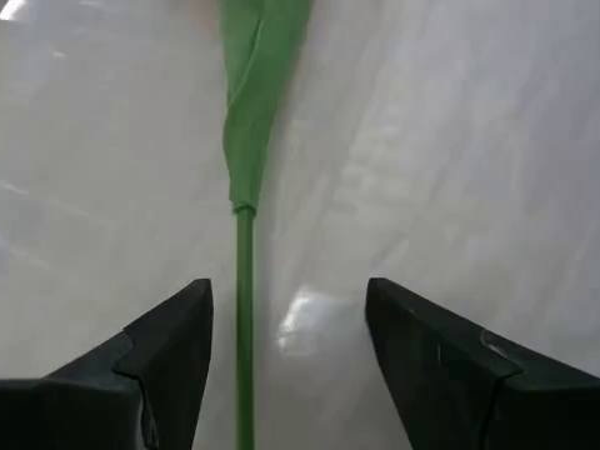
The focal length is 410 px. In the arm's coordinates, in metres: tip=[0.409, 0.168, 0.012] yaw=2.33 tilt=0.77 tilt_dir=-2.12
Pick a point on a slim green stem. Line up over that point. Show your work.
Slim green stem: at (244, 313)
Spot straight below the gripper: (292, 303)
Error right in the picture ≈ -0.014 m
Error up in the picture ≈ -0.002 m
Picture right, in the arm's axes = (cos(yaw), sin(yaw)) = (cos(2.33), sin(2.33)) = (-0.688, 0.725)
Picture up, in the arm's axes = (-sin(yaw), cos(yaw)) = (-0.725, -0.688)
Move = error right × picture right + error up × picture up = -0.014 × (-0.688, 0.725) + (-0.002) × (-0.725, -0.688) = (0.011, -0.009) m
New position = tip + move = (0.409, 0.168) + (0.011, -0.009) = (0.420, 0.159) m
Distance to move = √(0.011² + (-0.009)²) = 0.014 m
Lined up before the move (within 0.02 m)? 0.014 < 0.02, so yes
